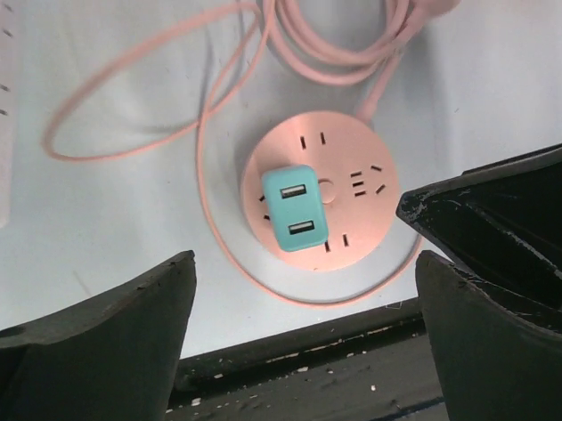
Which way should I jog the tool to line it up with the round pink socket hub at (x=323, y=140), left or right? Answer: Right
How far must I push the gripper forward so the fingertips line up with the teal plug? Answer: 2.1 inches
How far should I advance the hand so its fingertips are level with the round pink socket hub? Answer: 4.2 inches
